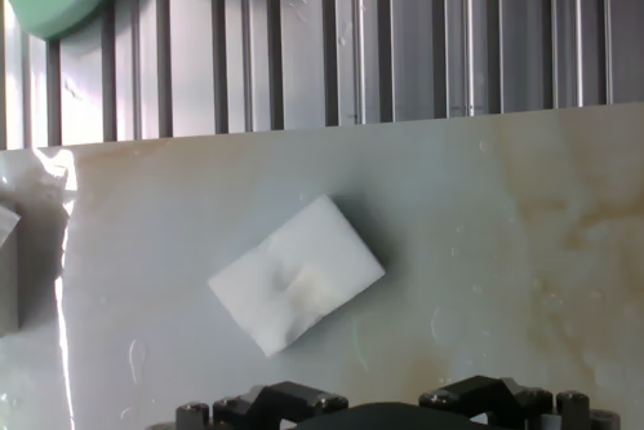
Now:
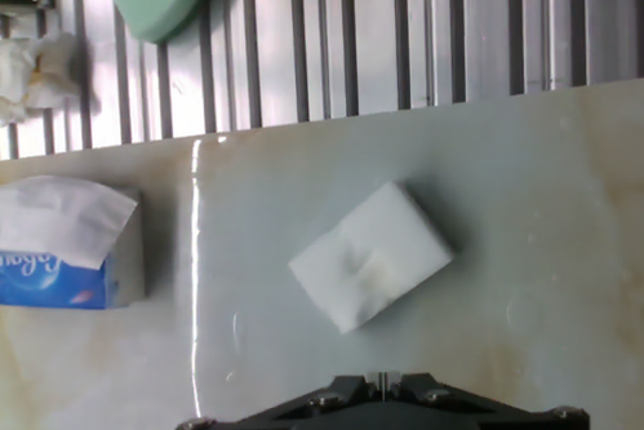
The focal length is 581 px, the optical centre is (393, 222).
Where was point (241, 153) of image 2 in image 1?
[149, 163]
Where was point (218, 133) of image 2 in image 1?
[120, 142]
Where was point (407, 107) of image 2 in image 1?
[334, 124]
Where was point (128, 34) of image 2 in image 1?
[10, 28]
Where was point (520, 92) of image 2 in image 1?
[443, 116]
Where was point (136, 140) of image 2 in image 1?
[13, 146]
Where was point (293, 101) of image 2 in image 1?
[210, 112]
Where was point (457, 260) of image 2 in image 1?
[387, 274]
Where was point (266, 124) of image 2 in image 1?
[177, 134]
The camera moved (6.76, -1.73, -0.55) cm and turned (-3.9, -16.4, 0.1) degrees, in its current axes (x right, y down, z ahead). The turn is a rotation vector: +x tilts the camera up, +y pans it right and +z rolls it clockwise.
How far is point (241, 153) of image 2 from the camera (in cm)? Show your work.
In image 1: (149, 163)
Lens distortion: small
With the camera's turn undone = (149, 163) rotated by (3.9, 16.4, -0.1) degrees = (327, 129)
Shift in x = 327 − 241 = 86 px
Pixels from centre = 327 − 393 = -66 px
Depth = (focal length × move right − pixels from centre × move ahead) / shift = (581 × 6.76 − (-66) × (-0.55)) / 86 = (3927.56 − 36.3) / 86 = 3891.26 / 86 = 45.2 cm
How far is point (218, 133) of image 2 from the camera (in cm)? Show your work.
In image 1: (120, 142)
Lens distortion: small
With the camera's turn undone = (120, 142) rotated by (3.9, 16.4, -0.1) degrees = (301, 110)
Shift in x = 301 − 218 = 83 px
Pixels from centre = 301 − 393 = -92 px
Depth = (focal length × move right − pixels from centre × move ahead) / shift = (581 × 6.76 − (-92) × (-0.55)) / 83 = (3927.56 − 50.6) / 83 = 3876.96 / 83 = 46.7 cm
